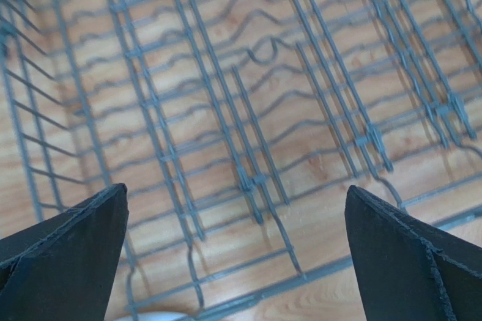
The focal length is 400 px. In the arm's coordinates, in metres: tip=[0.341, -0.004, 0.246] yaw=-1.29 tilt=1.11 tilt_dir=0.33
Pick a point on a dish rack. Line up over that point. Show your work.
Dish rack: at (254, 89)
Where the gripper would land: (258, 224)
Error right in the picture ≈ -0.004 m
Error up in the picture ≈ 0.135 m
Picture right, in the arm's axes = (cos(yaw), sin(yaw)) = (cos(-1.29), sin(-1.29)) = (0.277, -0.961)
Picture up, in the arm's axes = (-sin(yaw), cos(yaw)) = (0.961, 0.277)
Move = error right * picture right + error up * picture up = -0.004 * (0.277, -0.961) + 0.135 * (0.961, 0.277) = (0.129, 0.041) m
New position = tip + move = (0.341, -0.004) + (0.129, 0.041) = (0.470, 0.037) m
Length of the move = sqrt(0.129^2 + 0.041^2) = 0.135 m
Lined up already (within 0.02 m)? 0.135 >= 0.02, so no
